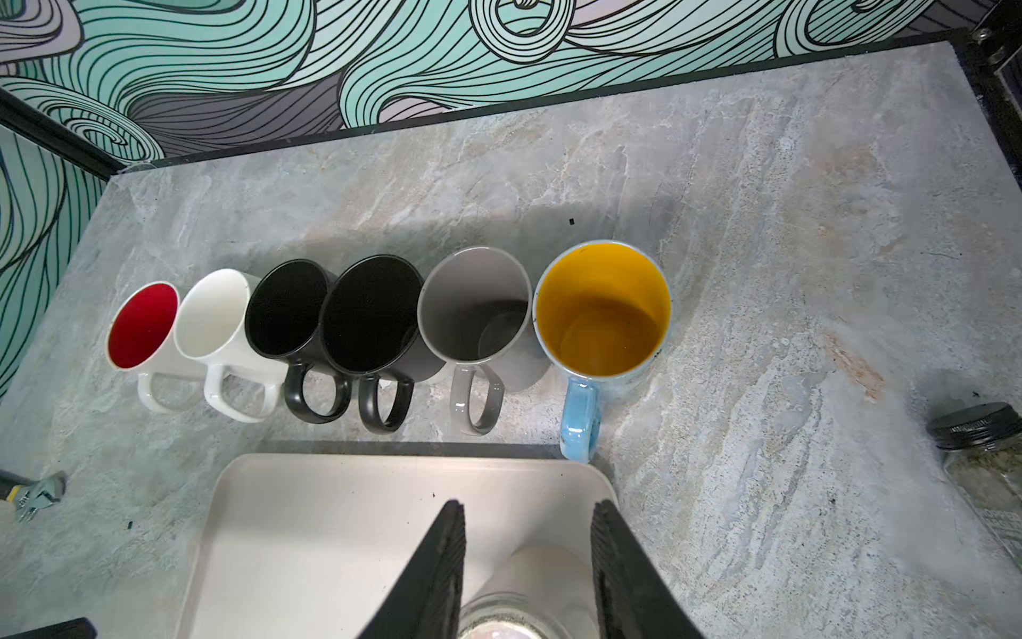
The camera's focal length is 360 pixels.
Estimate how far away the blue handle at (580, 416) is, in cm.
20.6
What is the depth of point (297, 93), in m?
0.48
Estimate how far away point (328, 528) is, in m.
0.32
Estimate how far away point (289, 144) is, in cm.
53.3
